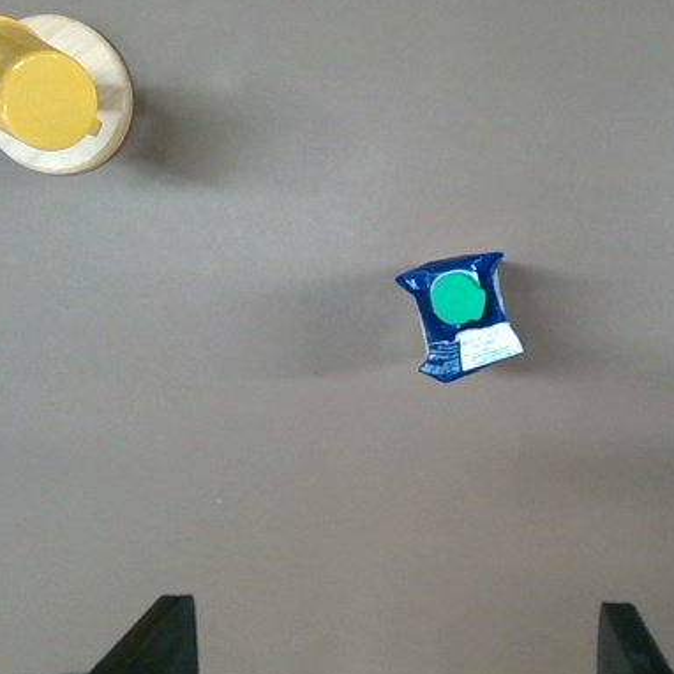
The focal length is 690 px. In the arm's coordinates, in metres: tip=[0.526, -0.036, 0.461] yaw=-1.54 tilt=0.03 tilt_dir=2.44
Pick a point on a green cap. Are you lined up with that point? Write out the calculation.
Green cap: pixel (457, 293)
Going straight down, the gripper lands at: (441, 392)
Offset right in the image ≈ 0.016 m
Offset up in the image ≈ 0.087 m
Image right, in the arm's axes = (cos(yaw), sin(yaw)) = (cos(-1.54), sin(-1.54)) = (0.031, -1.000)
Image up, in the arm's axes = (-sin(yaw), cos(yaw)) = (1.000, 0.031)
Move = offset right · image right + offset up · image up = 0.016 · (0.031, -1.000) + 0.087 · (1.000, 0.031) = (0.087, -0.013) m
Target = tip + move = (0.526, -0.036) + (0.087, -0.013) = (0.613, -0.049) m
Distance to move = √(0.087² + (-0.013)²) = 0.088 m
Lined up (within 0.02 m)? 0.088 ≥ 0.02, so no
